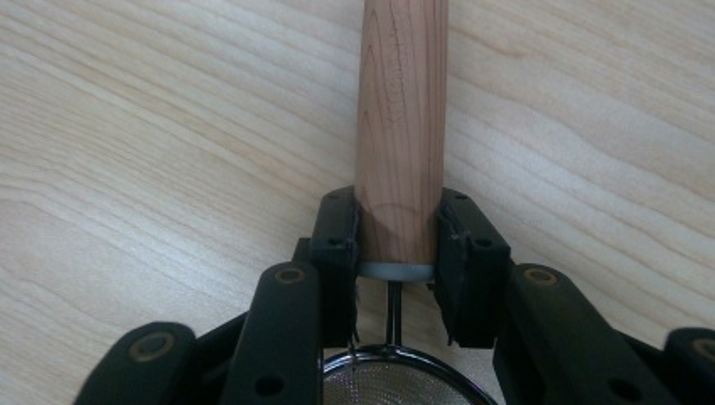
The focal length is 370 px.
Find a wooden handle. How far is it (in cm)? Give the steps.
Position in the image: (402, 110)
Endpoints: (356, 130), (444, 133)
Span in the image = √((444 - 356)² + (133 - 130)²) = 88 px
Actual span ≈ 2.2 cm
Distance = focal length × actual span / span in the image = 370 × 2.2 / 88 = 9.3 cm
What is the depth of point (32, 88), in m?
0.124
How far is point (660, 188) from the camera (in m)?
0.125
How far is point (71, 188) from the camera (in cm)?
12.1
